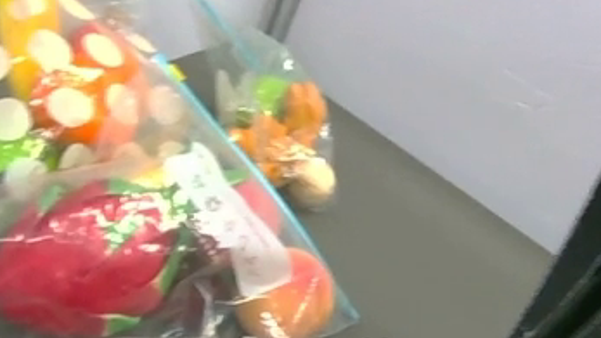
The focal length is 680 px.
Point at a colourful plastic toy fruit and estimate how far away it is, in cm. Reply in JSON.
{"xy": [89, 260], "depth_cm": 40.4}
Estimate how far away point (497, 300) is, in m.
0.70
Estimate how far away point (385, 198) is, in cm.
74.4
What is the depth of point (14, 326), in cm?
41.1
